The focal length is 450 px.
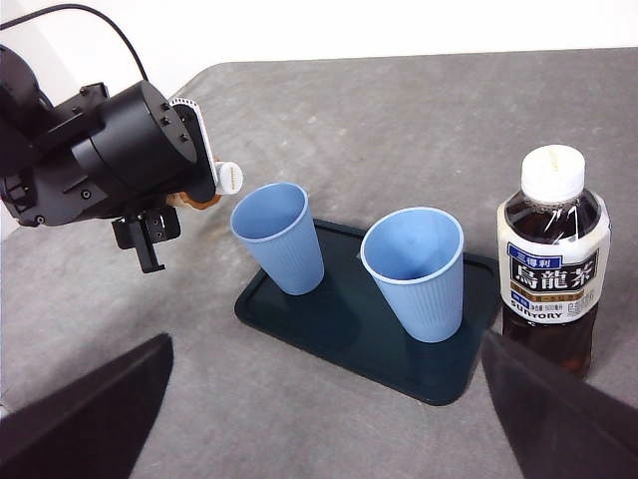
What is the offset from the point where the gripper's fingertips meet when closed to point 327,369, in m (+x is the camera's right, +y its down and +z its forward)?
(-0.001, 0.096, 0.307)

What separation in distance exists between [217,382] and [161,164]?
24.9 cm

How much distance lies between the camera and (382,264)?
39.8 centimetres

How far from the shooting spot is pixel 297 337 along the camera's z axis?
0.459 meters

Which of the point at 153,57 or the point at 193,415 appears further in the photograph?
the point at 153,57

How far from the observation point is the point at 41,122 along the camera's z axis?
0.284 meters

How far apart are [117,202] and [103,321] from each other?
317 mm

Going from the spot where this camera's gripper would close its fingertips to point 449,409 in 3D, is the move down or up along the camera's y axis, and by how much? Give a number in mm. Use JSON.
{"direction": "down", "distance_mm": 112}

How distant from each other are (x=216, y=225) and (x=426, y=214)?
1.129 feet

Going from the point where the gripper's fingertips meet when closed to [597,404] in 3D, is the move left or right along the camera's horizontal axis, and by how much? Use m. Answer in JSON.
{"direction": "right", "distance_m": 0.048}

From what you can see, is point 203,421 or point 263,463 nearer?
point 263,463

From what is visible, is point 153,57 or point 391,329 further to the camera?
point 153,57

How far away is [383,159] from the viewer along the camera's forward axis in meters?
0.621

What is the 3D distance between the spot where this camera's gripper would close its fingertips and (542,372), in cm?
5.3

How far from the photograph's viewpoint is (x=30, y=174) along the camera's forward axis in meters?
0.291

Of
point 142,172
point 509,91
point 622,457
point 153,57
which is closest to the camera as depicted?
point 622,457

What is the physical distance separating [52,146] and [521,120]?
21.04 inches

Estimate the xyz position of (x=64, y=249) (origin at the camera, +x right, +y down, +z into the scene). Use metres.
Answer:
(-0.408, 0.019, 0.702)

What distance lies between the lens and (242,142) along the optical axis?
766 mm

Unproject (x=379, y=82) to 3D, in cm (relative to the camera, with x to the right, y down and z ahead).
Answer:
(8.8, -26.3, 76.2)

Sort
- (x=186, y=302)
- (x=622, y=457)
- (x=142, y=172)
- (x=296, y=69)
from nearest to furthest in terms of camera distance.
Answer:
(x=622, y=457) < (x=142, y=172) < (x=186, y=302) < (x=296, y=69)

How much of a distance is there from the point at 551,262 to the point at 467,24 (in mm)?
581

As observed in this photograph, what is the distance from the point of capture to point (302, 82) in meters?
0.845

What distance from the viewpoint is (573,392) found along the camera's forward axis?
3.42 inches

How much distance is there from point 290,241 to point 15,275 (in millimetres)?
517

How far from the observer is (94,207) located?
1.000 feet

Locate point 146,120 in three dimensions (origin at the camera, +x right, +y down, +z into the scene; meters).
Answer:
(-0.114, -0.075, 0.286)
